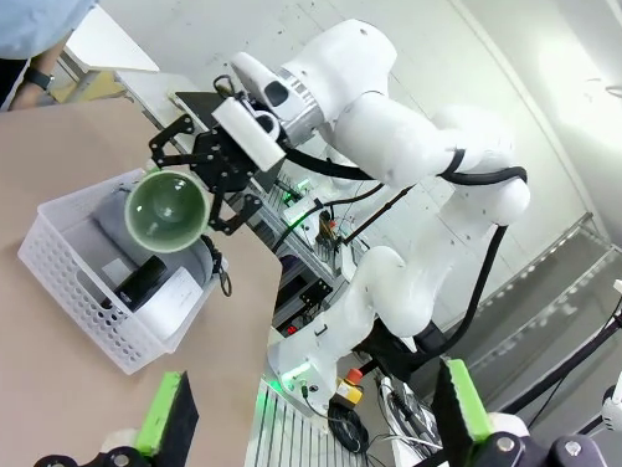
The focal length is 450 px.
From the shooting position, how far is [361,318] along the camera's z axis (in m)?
0.993

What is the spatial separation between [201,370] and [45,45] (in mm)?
557

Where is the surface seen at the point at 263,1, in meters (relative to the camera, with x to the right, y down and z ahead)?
(-0.311, -1.631, 2.871)

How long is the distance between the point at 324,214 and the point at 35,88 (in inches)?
68.82

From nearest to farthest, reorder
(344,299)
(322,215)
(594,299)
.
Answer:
(344,299)
(322,215)
(594,299)

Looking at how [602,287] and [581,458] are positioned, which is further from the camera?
[602,287]

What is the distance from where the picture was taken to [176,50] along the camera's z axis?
296.5 centimetres

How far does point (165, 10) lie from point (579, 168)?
333.1cm

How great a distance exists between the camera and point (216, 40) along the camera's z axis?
2.952 m

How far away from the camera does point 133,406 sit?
0.445 m

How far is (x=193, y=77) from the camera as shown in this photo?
3038mm

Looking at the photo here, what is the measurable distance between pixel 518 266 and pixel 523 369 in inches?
39.65

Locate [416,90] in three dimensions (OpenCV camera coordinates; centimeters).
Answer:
(76.5, -102.5, 306.6)

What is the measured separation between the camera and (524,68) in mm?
2848

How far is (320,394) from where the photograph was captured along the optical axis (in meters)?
1.029

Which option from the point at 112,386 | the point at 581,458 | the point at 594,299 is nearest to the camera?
the point at 581,458

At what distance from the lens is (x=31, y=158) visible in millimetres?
565

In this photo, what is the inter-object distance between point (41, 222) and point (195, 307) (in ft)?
0.755

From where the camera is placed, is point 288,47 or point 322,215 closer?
point 322,215

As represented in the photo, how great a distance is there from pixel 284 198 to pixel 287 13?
1.582 meters

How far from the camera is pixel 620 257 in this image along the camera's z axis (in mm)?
2904

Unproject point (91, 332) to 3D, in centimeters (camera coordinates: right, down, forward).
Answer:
(-24.8, 11.2, 45.9)

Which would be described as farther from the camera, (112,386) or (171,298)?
(171,298)
